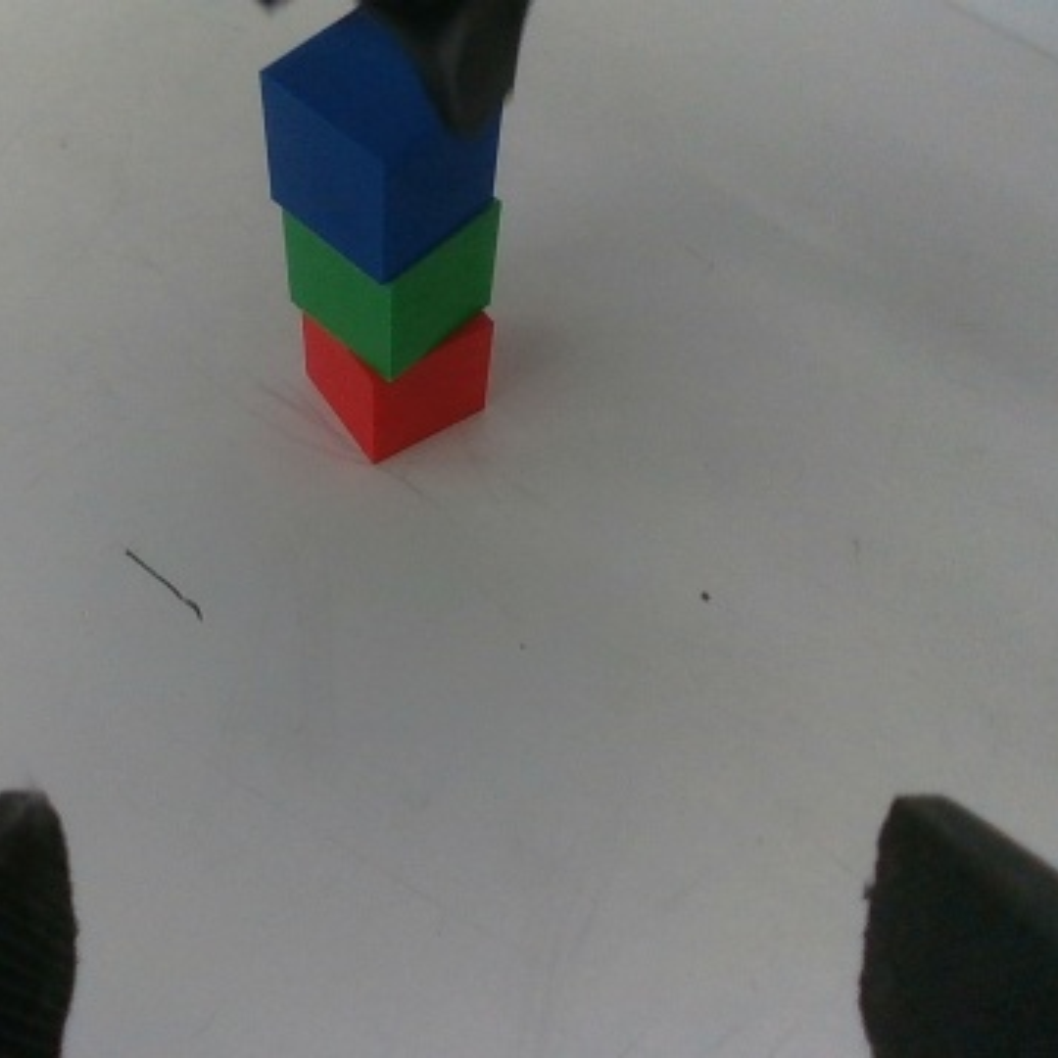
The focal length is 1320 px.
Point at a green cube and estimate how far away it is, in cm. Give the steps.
Pixel: (392, 318)
Opposite edges: (295, 301), (492, 287)
Span in the image = √((492 - 295)² + (301 - 287)²) = 197 px
Physical span ≈ 6.6 cm
Depth = focal length · physical span / span in the image = 1320 · 6.6 / 197 = 44.2 cm
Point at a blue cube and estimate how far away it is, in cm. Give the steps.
Pixel: (380, 177)
Opposite edges: (270, 67), (465, 223)
Span in the image = √((465 - 270)² + (223 - 67)²) = 250 px
Physical span ≈ 7.3 cm
Depth = focal length · physical span / span in the image = 1320 · 7.3 / 250 = 38.5 cm
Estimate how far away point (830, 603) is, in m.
0.457
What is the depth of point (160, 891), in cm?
39.9
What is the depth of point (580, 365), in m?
0.507
